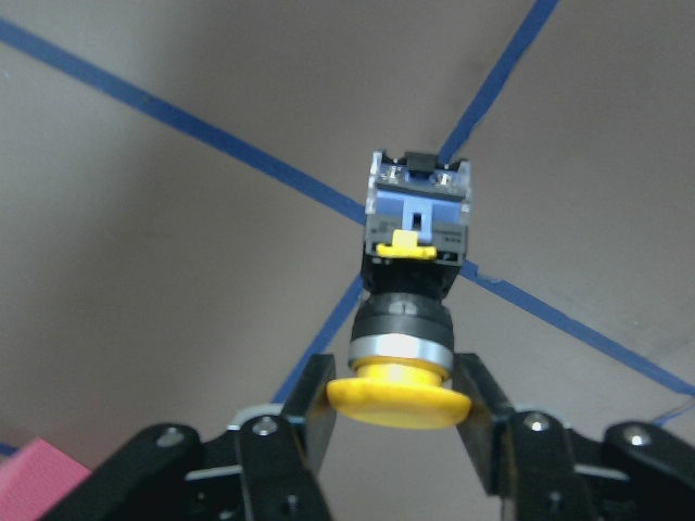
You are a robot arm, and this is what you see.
the point at x=428, y=444 compared to the point at x=126, y=337, nearer:
the point at x=126, y=337
the point at x=51, y=344 distance from viewpoint:
0.281 m
camera depth of the point at x=283, y=369:
0.300 m
the point at x=15, y=333 depth (from camera):
0.277 m
